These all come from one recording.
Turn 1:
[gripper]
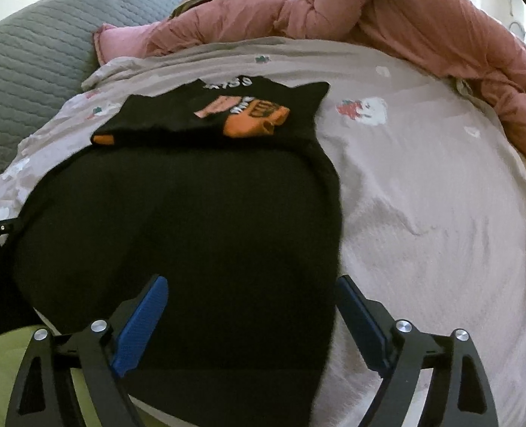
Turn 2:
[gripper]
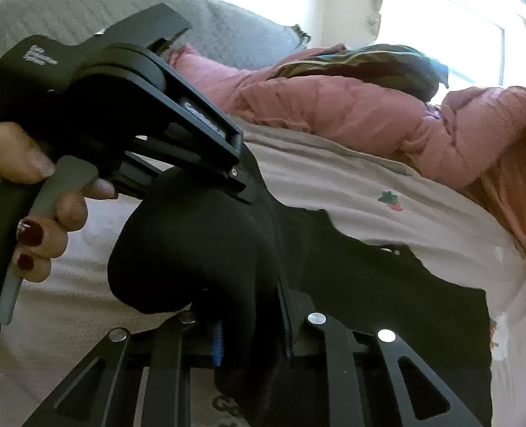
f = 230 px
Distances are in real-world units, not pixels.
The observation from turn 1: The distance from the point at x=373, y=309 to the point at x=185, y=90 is 18 inches.
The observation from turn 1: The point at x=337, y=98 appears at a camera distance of 13 inches.
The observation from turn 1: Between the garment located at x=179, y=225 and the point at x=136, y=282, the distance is 2 inches.
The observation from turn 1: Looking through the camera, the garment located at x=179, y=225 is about 7 inches away.
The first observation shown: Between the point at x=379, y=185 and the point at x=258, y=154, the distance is 5 inches.
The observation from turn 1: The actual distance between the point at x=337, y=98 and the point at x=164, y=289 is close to 14 inches.
